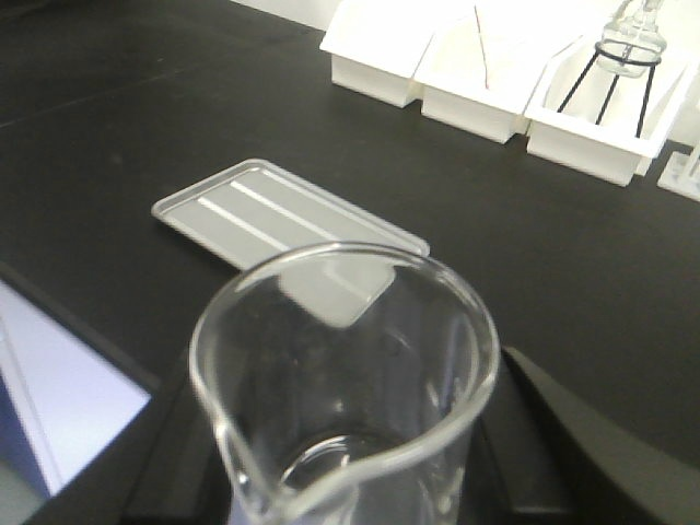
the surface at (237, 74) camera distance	0.83 m.
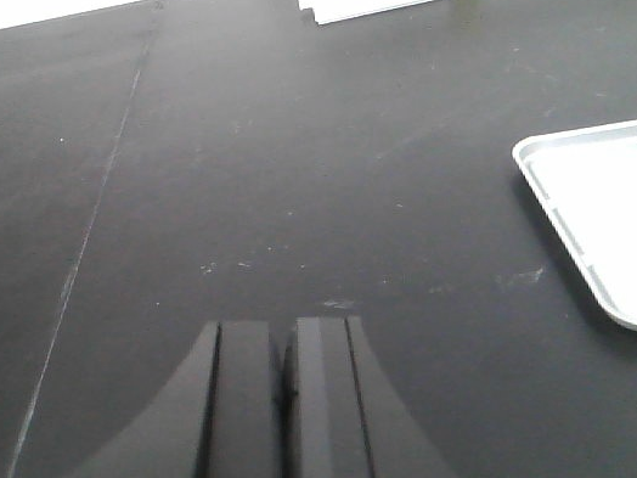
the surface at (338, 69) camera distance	0.50 m.
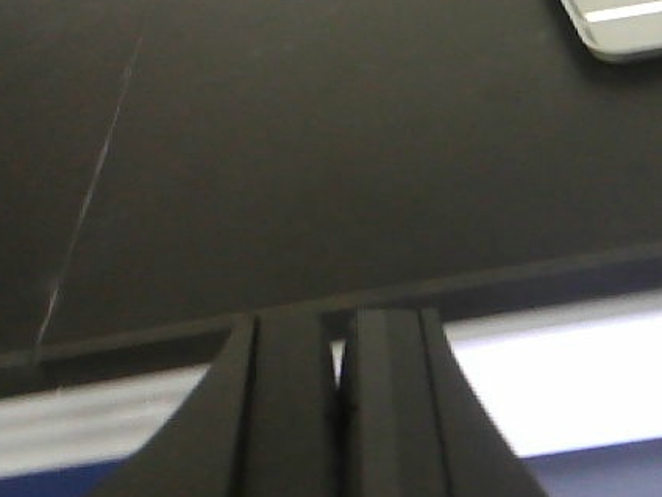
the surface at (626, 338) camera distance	0.32 m.
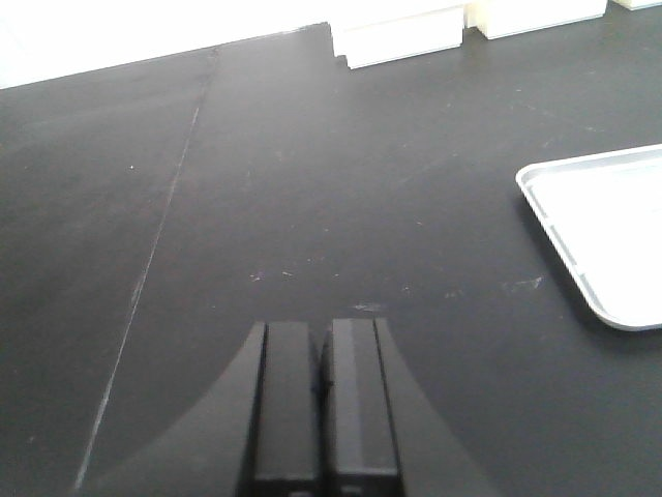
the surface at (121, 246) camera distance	0.39 m.
